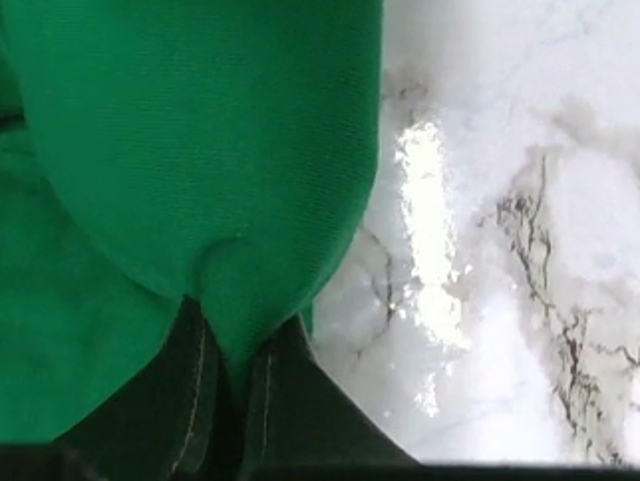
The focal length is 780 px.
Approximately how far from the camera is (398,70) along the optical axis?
0.600ft

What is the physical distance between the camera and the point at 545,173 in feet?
0.635

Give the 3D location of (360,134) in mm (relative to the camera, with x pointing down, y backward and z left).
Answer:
(-17, -123, -6)

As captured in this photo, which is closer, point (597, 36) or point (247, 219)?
point (247, 219)

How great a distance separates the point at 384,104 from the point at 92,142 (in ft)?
0.249

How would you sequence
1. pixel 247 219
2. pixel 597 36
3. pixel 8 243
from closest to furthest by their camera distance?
pixel 247 219 < pixel 8 243 < pixel 597 36

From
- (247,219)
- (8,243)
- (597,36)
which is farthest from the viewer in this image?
(597,36)

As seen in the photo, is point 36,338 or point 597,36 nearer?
point 36,338

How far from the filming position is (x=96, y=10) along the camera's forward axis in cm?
12.8

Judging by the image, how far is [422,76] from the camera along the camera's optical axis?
0.184 m

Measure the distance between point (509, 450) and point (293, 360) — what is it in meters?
0.116

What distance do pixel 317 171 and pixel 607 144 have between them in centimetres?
10.6

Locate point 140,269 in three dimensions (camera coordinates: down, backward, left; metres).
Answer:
(0.005, -0.138, 0.032)

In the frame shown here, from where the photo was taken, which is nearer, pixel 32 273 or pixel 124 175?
pixel 124 175

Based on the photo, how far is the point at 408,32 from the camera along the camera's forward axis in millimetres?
181

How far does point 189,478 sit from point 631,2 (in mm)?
167

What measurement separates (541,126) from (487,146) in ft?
0.047

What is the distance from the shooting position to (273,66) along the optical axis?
0.117 metres

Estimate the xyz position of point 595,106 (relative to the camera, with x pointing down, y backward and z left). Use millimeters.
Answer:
(-33, -192, -67)

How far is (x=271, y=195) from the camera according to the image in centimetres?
11.5

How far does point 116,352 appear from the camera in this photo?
6.47 inches

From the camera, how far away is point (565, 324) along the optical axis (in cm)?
20.2

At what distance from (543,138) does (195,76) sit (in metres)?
0.103
